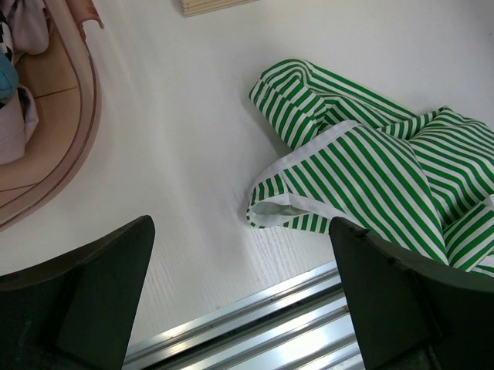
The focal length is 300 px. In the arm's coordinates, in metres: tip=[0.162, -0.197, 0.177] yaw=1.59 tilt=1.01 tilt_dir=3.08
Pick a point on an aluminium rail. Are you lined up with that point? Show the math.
Aluminium rail: at (255, 324)
Going straight down, the gripper lands at: (224, 227)
Offset right in the image ≈ 0.034 m
Offset up in the image ≈ -0.098 m
Image right, in the arm's axes = (cos(yaw), sin(yaw)) = (cos(1.59), sin(1.59)) = (-0.019, 1.000)
Image up, in the arm's axes = (-sin(yaw), cos(yaw)) = (-1.000, -0.019)
Move = offset right × image right + offset up × image up = 0.034 × (-0.019, 1.000) + (-0.098) × (-1.000, -0.019) = (0.097, 0.036) m
Goal = tip + move = (0.162, -0.197) + (0.097, 0.036) = (0.259, -0.161) m
Distance to move = √(0.097² + 0.036²) = 0.103 m
Lined up (within 0.02 m)? 0.103 ≥ 0.02, so no
